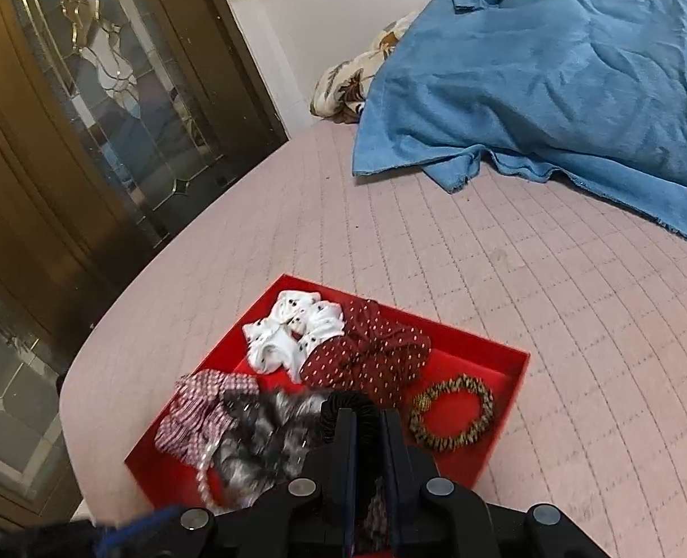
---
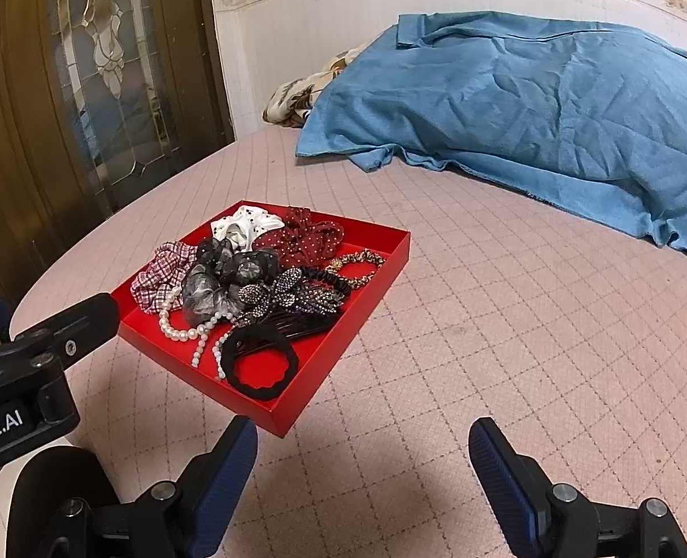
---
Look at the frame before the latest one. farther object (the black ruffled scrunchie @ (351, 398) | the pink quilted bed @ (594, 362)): the pink quilted bed
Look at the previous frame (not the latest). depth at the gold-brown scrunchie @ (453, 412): 9 inches
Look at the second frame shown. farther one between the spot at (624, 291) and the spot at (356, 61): the spot at (356, 61)
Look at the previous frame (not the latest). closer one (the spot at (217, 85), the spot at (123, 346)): the spot at (123, 346)
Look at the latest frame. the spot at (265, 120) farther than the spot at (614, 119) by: 21 inches
